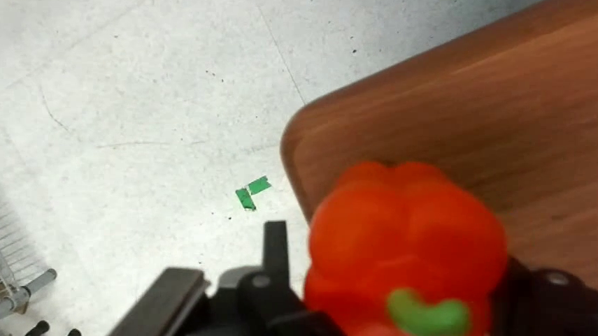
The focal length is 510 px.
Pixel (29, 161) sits 105 cm from the camera.
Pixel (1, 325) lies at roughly 118 cm from the camera.
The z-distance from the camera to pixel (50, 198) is 106 cm.
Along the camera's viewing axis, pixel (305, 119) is 18 cm out.
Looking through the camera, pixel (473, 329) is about 13 cm away.
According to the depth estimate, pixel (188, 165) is 99 cm from the camera.
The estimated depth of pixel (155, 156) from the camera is 99 cm.
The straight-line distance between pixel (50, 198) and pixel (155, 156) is 27 cm.
